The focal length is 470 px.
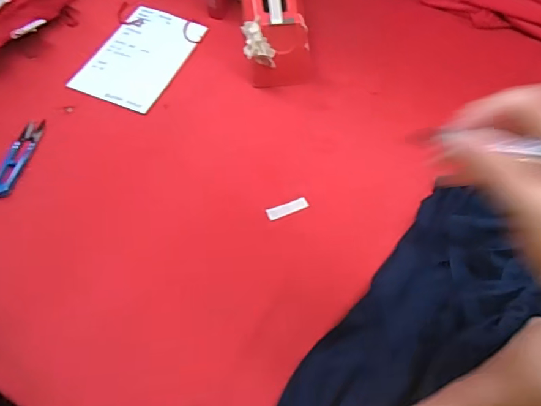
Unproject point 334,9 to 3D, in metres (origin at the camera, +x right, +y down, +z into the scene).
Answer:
(0.101, -0.303, 0.707)

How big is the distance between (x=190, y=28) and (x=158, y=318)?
1.284ft

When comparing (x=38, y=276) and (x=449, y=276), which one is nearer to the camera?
(x=449, y=276)

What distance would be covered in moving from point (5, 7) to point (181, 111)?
0.800ft

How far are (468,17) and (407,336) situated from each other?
0.48 metres

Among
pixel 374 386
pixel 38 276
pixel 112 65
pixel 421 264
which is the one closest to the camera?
pixel 374 386

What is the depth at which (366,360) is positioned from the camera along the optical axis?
0.41m

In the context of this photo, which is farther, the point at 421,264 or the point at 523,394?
the point at 421,264

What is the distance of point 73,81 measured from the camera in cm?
60.4

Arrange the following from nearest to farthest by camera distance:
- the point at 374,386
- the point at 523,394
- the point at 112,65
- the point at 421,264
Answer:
1. the point at 523,394
2. the point at 374,386
3. the point at 421,264
4. the point at 112,65

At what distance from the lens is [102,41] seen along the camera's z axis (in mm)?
639

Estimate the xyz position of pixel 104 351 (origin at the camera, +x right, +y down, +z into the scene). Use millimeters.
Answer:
(-149, 135, 454)

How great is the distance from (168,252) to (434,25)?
499 mm

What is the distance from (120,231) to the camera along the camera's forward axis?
52.5 cm

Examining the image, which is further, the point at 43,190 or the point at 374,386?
the point at 43,190

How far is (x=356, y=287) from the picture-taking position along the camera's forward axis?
462mm

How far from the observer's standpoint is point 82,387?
436mm

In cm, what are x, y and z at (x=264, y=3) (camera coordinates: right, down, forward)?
(-0.6, -24.4, 56.1)

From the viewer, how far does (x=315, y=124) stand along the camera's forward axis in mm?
557

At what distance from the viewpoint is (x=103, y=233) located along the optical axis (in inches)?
20.59

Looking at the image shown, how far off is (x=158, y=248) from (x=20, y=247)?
135 mm

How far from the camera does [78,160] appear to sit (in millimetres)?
559

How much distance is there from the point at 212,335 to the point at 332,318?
4.56 inches
